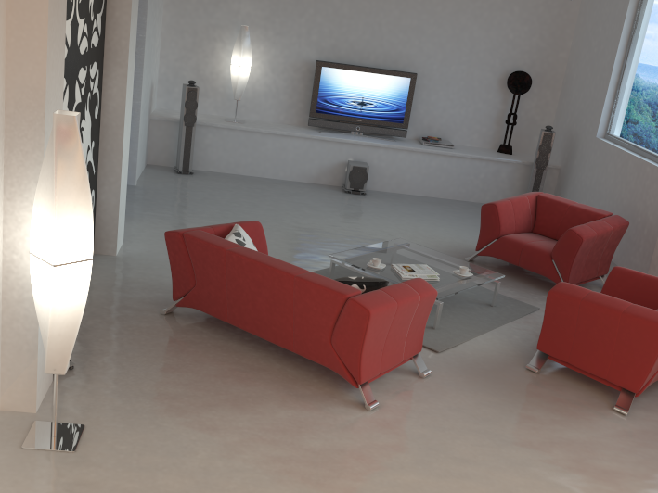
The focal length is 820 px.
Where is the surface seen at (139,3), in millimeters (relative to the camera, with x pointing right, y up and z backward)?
(-2080, 2675, -9033)

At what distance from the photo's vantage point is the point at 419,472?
183 inches

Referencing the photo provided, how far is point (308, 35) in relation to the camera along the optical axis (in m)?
11.0

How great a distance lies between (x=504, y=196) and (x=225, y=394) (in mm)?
7035

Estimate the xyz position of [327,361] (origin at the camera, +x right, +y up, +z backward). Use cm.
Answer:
(-1, -76, -537)

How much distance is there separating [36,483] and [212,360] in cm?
174

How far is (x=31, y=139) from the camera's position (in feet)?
13.6

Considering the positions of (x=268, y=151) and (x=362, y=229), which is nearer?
(x=362, y=229)

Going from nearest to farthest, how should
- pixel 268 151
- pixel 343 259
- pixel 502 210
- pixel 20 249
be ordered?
pixel 20 249, pixel 343 259, pixel 502 210, pixel 268 151

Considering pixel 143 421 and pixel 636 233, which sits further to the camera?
pixel 636 233

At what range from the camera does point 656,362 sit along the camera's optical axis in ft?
18.5

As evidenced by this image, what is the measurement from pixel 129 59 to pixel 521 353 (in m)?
3.99

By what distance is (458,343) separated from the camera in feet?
21.2

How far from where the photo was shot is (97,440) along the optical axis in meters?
4.47

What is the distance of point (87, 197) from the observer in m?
4.02

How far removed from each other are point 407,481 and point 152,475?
1.39 m

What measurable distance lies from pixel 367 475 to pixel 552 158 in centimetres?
798

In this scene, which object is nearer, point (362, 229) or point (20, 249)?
point (20, 249)

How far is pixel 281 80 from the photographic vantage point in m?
11.2

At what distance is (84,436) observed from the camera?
4.49 meters

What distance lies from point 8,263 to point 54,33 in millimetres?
1230

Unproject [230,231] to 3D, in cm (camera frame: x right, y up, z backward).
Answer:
(-75, 12, -622)

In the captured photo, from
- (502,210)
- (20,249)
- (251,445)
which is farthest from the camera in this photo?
(502,210)
